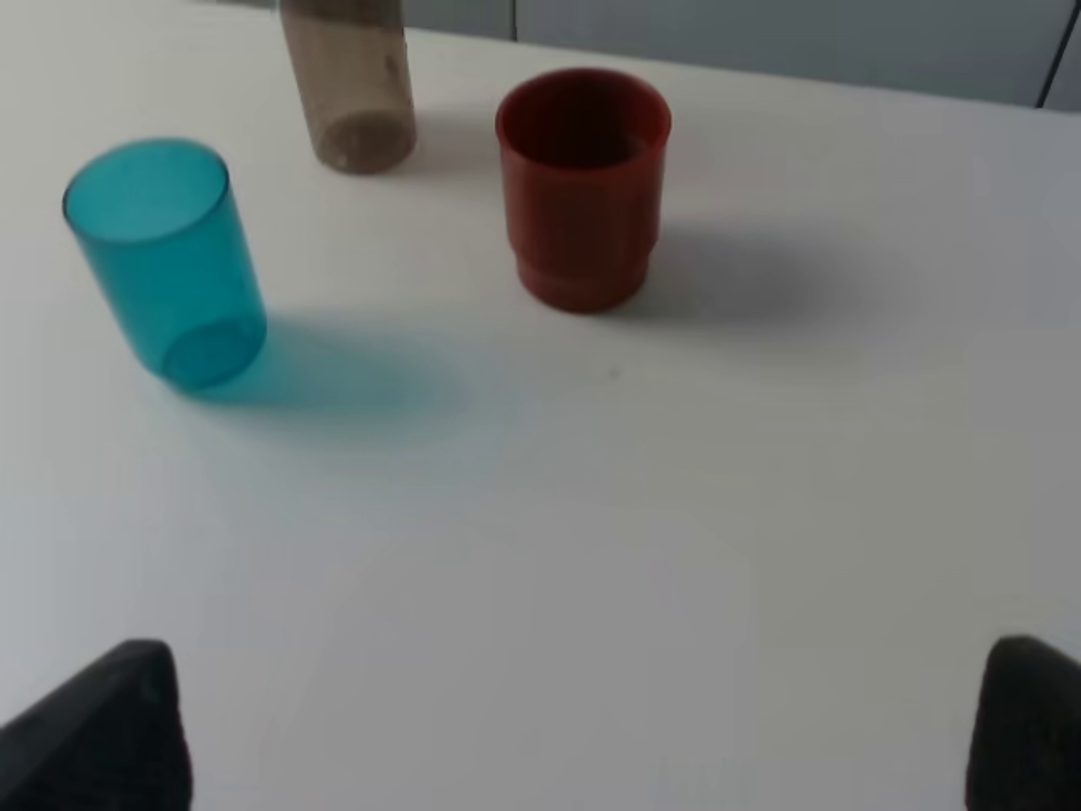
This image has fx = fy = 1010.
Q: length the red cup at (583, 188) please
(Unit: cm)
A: ~11.7 cm
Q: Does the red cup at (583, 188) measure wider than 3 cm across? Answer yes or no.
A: yes
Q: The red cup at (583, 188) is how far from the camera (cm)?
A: ~45.3 cm
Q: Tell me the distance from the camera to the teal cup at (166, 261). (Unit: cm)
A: ~43.0 cm
